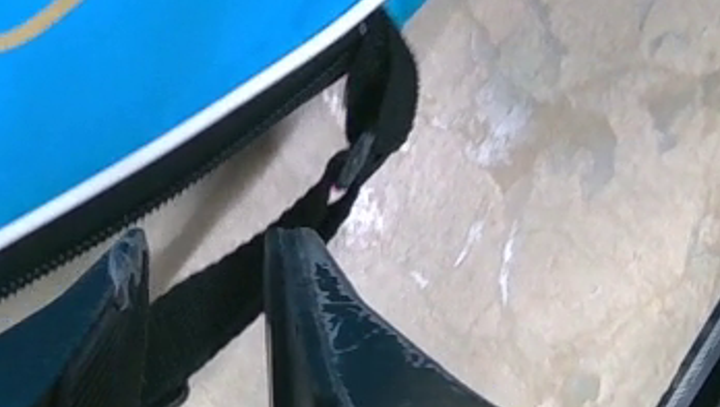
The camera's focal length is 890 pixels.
**Quick one: depth of point <563, 395>?**
Approx. 25.0 cm.

**Quick one: depth of point <228, 360>?**
Approx. 21.5 cm.

**Quick one: depth of point <3, 395>?**
Approx. 8.2 cm.

